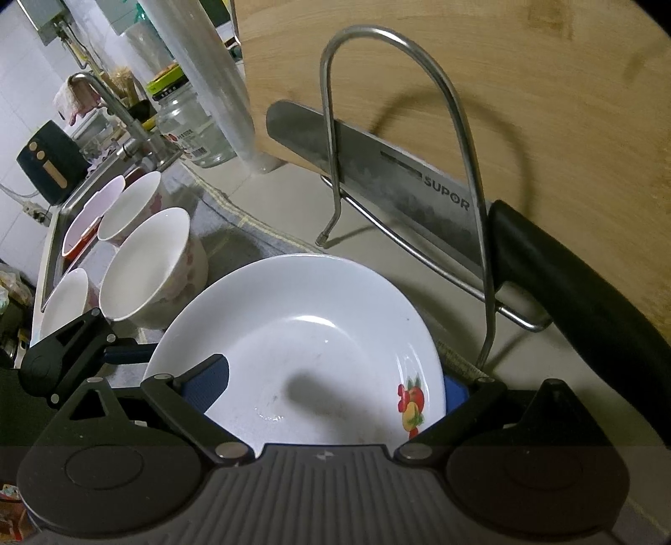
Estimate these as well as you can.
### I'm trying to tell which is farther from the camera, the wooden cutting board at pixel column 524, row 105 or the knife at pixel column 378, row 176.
knife

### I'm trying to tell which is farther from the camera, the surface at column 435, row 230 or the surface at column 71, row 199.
surface at column 71, row 199

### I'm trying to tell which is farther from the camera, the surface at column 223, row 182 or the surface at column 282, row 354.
surface at column 223, row 182

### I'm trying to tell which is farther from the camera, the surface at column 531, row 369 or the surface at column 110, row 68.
surface at column 110, row 68

